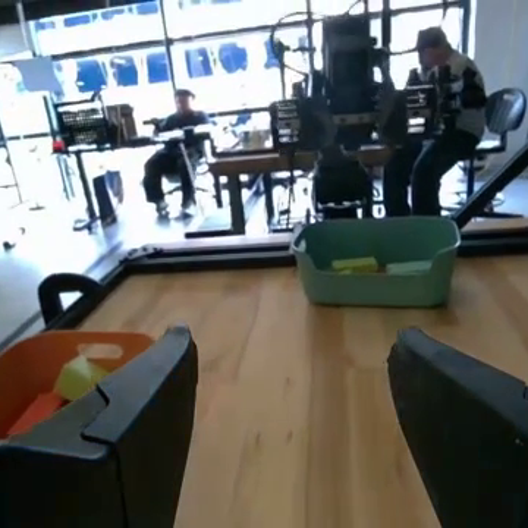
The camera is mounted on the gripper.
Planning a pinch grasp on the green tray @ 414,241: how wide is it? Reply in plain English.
187 millimeters or so.
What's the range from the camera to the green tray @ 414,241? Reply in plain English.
It's 679 millimeters away.
